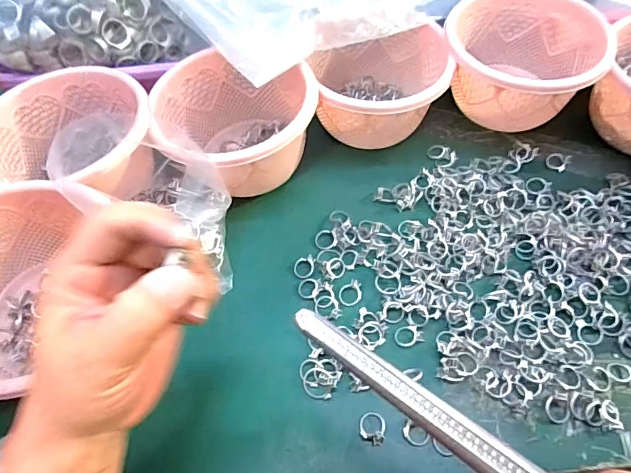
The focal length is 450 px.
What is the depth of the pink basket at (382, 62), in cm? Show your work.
Endpoints: (316, 109), (453, 73)
Physical size ≈ 14.3 cm
Size in the image = √((453 - 316)² + (109 - 73)²) = 142 px
Depth = focal length × physical size / size in the image = 450 × 14.3 / 142 = 45.3 cm
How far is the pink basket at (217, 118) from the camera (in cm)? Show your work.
Endpoints: (149, 102), (318, 102)
Physical size ≈ 16.0 cm
Size in the image = 318 - 149 = 169 px
Depth = focal length × physical size / size in the image = 450 × 16.0 / 169 = 42.6 cm
